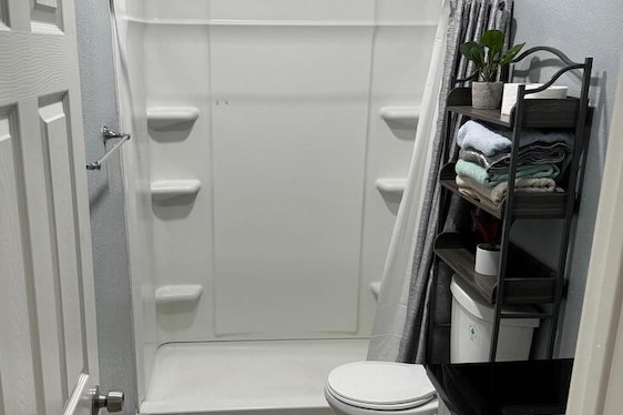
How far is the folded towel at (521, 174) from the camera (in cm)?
200.0
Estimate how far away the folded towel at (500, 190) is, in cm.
196.4
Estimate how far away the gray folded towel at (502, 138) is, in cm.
199.3
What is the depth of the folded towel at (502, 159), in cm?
186.3
